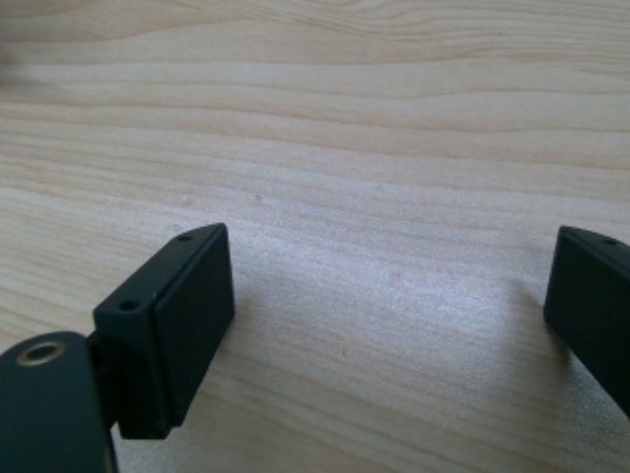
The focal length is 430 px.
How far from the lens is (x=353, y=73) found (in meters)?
0.14

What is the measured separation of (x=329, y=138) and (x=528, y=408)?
86 mm

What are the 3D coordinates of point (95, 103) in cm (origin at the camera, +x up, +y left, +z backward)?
(4.2, 6.8, -14.0)

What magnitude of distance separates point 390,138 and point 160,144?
0.221 feet

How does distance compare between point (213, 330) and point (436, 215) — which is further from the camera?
point (436, 215)

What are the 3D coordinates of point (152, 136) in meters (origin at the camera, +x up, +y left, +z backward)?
(0.029, 0.048, -0.131)

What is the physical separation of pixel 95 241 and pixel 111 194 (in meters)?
0.01

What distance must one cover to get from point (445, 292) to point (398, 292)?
0.01 m

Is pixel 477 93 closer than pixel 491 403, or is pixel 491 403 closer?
pixel 491 403

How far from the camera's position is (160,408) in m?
0.07

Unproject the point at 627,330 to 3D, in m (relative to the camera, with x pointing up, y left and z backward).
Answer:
(-0.015, -0.049, -0.062)

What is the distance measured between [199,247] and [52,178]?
7.3 centimetres

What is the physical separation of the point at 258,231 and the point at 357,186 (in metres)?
0.03

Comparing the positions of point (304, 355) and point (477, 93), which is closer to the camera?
point (304, 355)

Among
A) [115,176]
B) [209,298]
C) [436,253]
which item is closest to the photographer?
[209,298]

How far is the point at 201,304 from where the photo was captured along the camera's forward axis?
78 mm

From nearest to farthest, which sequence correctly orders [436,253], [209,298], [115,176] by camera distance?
[209,298] < [436,253] < [115,176]

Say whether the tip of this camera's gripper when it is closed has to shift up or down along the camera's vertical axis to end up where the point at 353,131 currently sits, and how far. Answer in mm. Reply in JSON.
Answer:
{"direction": "up", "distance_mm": 38}

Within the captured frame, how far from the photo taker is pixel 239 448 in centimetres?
8.9

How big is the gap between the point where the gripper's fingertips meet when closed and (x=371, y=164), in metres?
0.03

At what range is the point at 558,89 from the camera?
0.13 m

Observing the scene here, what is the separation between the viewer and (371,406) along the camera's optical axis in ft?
0.29

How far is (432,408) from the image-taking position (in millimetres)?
88

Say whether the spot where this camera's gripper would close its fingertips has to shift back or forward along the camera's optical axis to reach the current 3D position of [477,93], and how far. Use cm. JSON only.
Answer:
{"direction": "forward", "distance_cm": 1.9}

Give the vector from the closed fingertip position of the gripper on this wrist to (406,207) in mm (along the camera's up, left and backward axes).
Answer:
(14, -5, -1)

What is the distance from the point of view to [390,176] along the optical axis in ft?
0.39

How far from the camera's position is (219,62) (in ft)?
0.47
